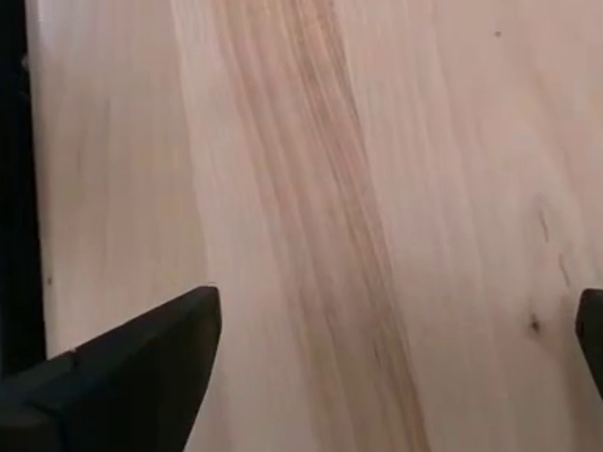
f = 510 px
1. Distance of point (x=347, y=363) from the lens?
[A] 0.064 m [B] 0.120 m [C] 0.035 m
B
2. Distance of point (x=602, y=311) from the lens?
[A] 0.052 m [B] 0.029 m [C] 0.092 m [D] 0.016 m
C
3. Distance of point (x=436, y=430) from the lens?
[A] 0.011 m [B] 0.024 m [C] 0.052 m [D] 0.112 m
D
4. Distance of point (x=355, y=194) from the lens?
[A] 0.656 m [B] 0.127 m [C] 0.379 m [D] 0.219 m
B
5. Distance of point (x=205, y=0) from the lens?
[A] 0.149 m [B] 0.096 m
A
